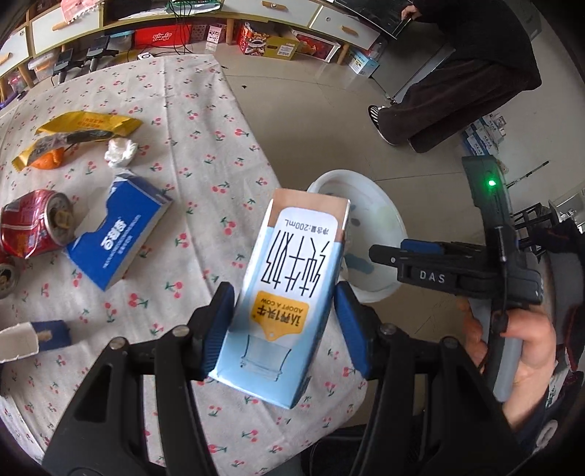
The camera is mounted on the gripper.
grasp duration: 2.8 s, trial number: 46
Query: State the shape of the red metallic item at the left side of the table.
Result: Cylindrical, like a can.
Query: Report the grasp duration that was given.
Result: The grasp duration is 2.8 s.
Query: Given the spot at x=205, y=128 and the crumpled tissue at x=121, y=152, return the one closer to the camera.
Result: crumpled tissue
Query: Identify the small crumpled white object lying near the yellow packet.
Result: It looks like a crumpled piece of tissue or paper.
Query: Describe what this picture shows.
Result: A black gripper is over a table with a floral cloth, where a bottle-like item, a blue box, a red can and other items lie, while a hand holds a black device on the right and a person's leg is visible at the top.
